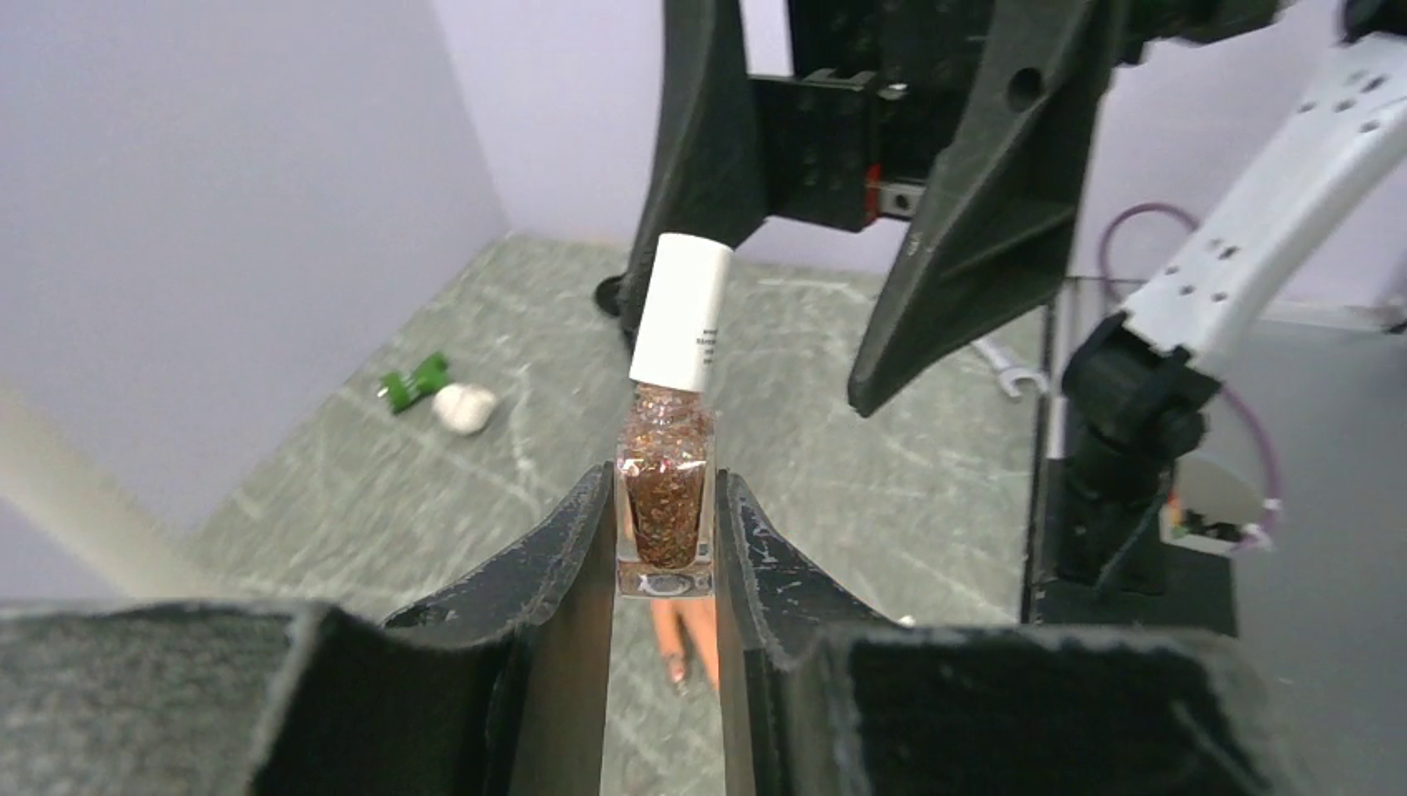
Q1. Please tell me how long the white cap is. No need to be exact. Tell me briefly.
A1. Probably 1 inch.

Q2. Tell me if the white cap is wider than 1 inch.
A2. no

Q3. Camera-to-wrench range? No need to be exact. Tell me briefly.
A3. It's 26 inches away.

